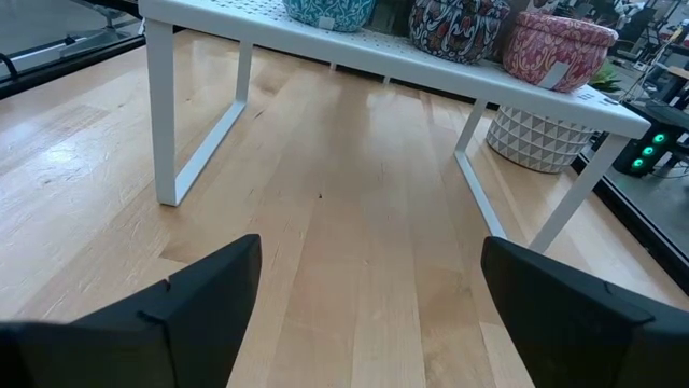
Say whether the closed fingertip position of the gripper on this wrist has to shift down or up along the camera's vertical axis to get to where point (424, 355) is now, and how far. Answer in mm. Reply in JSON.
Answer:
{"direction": "down", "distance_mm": 87}

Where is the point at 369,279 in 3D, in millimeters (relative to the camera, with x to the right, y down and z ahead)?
(21, 66, 271)

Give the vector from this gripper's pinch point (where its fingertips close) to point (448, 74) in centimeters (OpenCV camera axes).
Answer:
(5.3, -9.0, 9.9)

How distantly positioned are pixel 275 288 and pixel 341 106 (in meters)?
0.35

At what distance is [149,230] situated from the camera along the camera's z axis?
258mm

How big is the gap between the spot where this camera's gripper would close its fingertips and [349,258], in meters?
0.18

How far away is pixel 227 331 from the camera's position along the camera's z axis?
83mm

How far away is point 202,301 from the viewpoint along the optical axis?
7.1 centimetres

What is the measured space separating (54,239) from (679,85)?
4.86m

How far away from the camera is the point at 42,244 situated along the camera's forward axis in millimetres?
228

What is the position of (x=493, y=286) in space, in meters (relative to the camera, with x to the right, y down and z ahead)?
(0.043, 0.026, 0.100)

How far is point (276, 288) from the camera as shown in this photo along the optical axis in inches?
9.62

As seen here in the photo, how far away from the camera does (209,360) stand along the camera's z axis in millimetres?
75

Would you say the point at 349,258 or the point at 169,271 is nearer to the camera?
the point at 169,271

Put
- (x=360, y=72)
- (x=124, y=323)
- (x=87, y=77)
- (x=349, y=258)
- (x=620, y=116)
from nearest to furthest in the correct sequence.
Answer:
(x=124, y=323) → (x=620, y=116) → (x=349, y=258) → (x=87, y=77) → (x=360, y=72)

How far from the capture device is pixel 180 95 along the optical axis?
44.1 cm

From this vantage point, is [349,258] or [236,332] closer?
[236,332]

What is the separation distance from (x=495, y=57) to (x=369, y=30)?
0.10 metres

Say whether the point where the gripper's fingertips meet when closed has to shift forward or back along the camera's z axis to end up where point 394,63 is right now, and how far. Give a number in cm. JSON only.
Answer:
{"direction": "forward", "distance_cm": 9.6}

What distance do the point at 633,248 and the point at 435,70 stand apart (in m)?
0.36

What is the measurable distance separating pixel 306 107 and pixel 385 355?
0.36 m

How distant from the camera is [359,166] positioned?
1.314ft

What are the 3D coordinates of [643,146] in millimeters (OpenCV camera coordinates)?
(2877, -455, 3305)

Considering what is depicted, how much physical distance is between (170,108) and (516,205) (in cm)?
37.8

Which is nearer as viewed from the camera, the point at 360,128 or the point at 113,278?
the point at 113,278

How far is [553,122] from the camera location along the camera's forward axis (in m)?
0.46

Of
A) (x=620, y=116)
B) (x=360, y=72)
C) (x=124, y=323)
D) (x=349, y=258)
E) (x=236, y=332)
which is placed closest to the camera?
(x=124, y=323)
